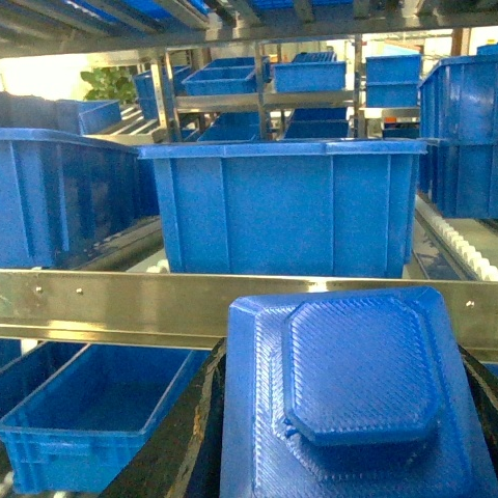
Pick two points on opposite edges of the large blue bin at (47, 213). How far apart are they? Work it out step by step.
Actual span ≈ 16.9 cm
Edge pixels: (47, 131), (47, 266)
Span in pixels = 266 - 131 = 135 px
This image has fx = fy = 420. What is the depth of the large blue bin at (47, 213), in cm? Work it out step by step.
Distance from the camera = focal length * actual span / span in pixels = 420 * 16.9 / 135 = 52.6 cm
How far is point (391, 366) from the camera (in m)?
0.07
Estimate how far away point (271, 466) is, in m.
0.06
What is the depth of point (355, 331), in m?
0.07
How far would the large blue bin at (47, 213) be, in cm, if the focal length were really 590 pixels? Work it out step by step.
Distance from the camera = focal length * actual span / span in pixels = 590 * 16.9 / 135 = 73.9 cm
